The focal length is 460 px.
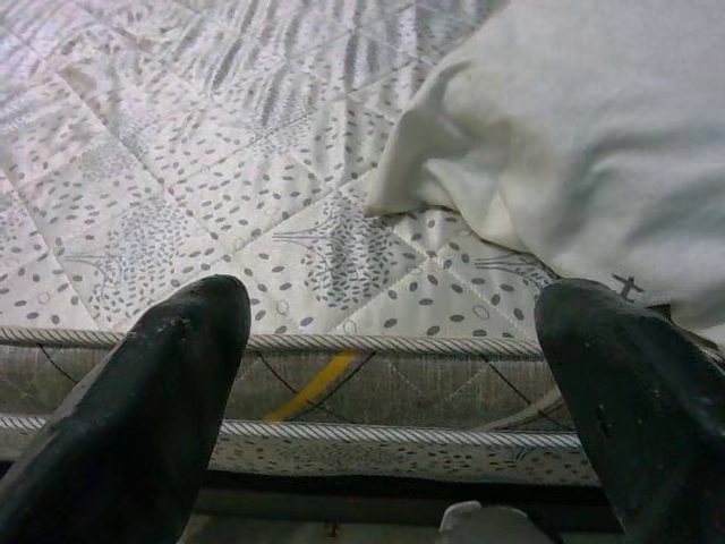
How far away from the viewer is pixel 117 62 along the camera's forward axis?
53.0cm

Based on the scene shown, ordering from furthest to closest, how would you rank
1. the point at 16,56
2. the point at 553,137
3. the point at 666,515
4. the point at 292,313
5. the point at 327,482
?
the point at 16,56 → the point at 327,482 → the point at 292,313 → the point at 553,137 → the point at 666,515

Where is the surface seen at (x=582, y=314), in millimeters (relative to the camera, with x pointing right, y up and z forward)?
(38, -7, 82)

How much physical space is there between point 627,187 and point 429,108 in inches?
4.91

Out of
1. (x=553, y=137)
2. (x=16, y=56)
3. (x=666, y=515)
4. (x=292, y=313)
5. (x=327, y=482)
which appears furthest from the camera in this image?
(x=16, y=56)

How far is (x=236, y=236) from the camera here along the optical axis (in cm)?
34.4

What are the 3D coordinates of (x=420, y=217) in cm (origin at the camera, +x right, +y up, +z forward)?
(4.0, 4.2, 34.4)

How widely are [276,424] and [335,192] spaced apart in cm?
17.9

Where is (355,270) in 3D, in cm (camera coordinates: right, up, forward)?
(-0.9, 0.2, 31.7)

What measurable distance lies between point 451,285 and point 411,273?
0.028 metres

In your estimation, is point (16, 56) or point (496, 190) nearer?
point (496, 190)

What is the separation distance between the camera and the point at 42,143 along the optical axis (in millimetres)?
441

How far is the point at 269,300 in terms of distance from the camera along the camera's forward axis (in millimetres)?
307

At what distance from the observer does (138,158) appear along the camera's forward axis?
41.3 centimetres

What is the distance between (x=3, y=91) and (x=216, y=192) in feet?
1.116

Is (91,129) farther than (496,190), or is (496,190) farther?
(91,129)

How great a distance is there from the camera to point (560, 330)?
8.9 cm

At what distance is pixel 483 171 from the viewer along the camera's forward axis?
12.11 inches

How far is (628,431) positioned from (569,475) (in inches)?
14.00

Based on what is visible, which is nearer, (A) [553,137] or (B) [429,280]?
(A) [553,137]

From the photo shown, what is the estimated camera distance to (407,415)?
11.91 inches

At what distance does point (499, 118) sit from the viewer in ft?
0.906

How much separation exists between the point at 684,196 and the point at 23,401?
1.399 feet
